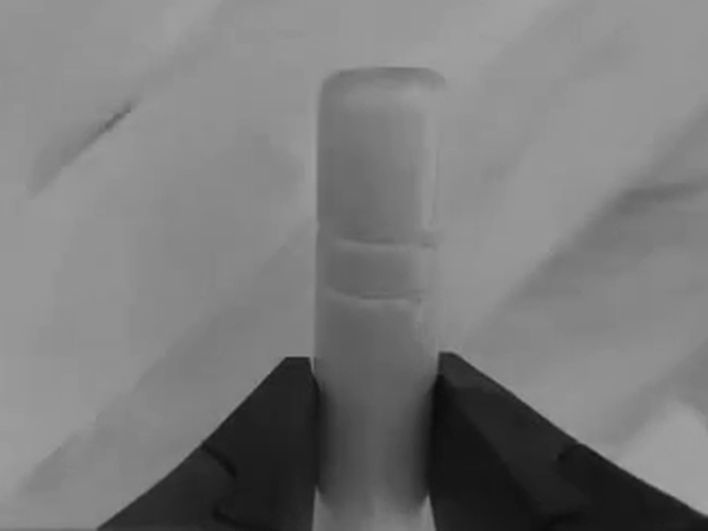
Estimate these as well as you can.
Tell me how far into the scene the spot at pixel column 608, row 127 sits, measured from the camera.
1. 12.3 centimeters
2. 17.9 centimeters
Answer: 2
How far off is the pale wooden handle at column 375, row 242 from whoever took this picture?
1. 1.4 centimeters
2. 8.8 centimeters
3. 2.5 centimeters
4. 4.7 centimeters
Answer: 2
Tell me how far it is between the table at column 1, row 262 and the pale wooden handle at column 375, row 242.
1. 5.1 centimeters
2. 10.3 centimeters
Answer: 2
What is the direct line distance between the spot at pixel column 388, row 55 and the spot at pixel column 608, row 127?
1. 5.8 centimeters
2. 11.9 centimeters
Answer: 1
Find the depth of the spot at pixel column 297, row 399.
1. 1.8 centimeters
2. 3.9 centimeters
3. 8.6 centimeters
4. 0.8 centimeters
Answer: 3
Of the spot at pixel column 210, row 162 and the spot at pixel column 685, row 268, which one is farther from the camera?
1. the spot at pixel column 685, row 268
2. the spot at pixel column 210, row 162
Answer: 1
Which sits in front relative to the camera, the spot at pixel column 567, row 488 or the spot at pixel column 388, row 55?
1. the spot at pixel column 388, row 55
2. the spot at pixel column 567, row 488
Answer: 2
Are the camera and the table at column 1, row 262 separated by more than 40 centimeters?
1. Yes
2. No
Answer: 2
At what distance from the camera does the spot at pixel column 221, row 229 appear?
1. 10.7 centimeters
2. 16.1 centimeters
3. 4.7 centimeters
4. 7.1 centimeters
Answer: 2
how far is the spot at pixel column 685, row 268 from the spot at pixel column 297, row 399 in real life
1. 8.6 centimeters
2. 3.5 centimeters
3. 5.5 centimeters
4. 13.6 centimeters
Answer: 4
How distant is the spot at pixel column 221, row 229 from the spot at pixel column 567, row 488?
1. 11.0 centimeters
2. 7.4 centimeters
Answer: 1
